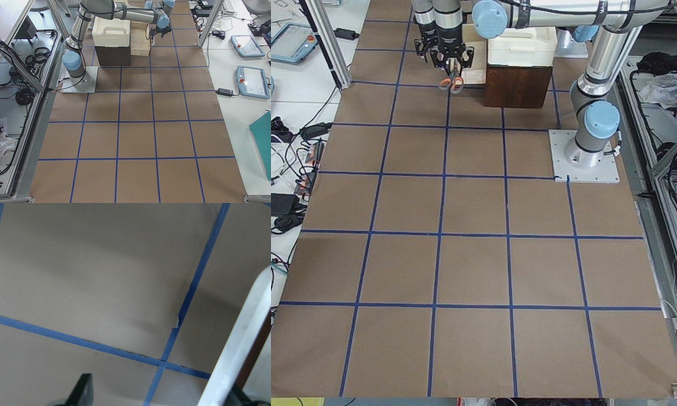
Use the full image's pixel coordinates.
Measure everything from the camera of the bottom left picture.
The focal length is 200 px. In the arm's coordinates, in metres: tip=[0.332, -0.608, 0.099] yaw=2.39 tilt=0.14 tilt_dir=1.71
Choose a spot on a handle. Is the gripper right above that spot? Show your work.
Handle: pixel (241, 338)
Where the gripper would land: (137, 335)
Gap right in the image ≈ 0.066 m
Gap up in the image ≈ 0.035 m
Image right, in the arm's axes = (cos(yaw), sin(yaw)) = (cos(2.39), sin(2.39)) = (-0.731, 0.683)
Image up, in the arm's axes = (-sin(yaw), cos(yaw)) = (-0.683, -0.731)
Move = gap right × image right + gap up × image up = 0.066 × (-0.731, 0.683) + 0.035 × (-0.683, -0.731) = (-0.072, 0.019) m
Target = tip + move = (0.332, -0.608) + (-0.072, 0.019) = (0.260, -0.589) m
Length of the move = √((-0.072)² + 0.019²) = 0.074 m
Lined up (within 0.02 m)? 0.074 ≥ 0.02, so no
